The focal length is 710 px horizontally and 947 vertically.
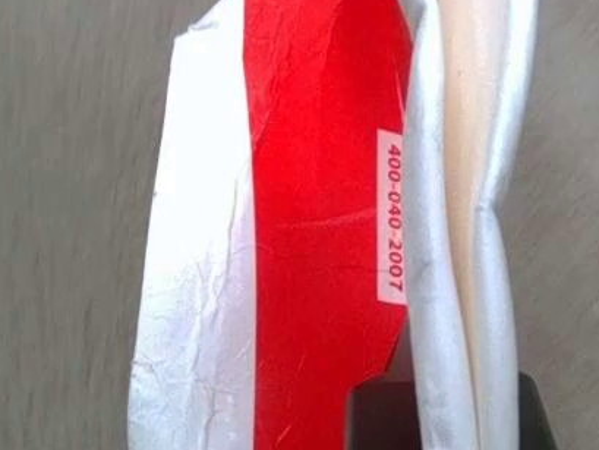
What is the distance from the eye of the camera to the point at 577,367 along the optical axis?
22.8cm

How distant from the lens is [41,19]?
29.2cm

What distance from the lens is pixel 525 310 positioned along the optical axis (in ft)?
0.779

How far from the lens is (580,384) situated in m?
0.225

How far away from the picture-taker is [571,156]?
0.272 m

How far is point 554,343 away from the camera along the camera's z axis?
232 millimetres

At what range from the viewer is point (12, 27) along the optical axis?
0.290m
